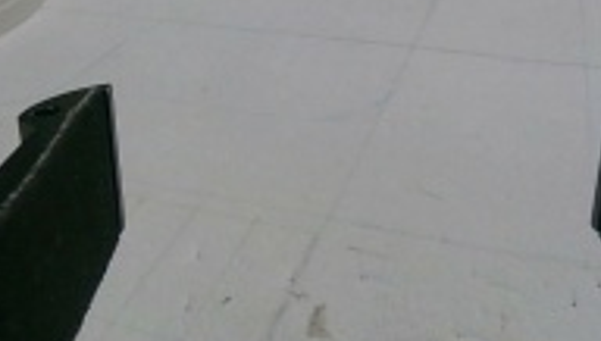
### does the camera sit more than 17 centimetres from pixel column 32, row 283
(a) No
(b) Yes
(a)

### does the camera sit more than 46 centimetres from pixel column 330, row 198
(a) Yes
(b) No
(b)

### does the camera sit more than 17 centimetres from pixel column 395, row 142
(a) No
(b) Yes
(b)

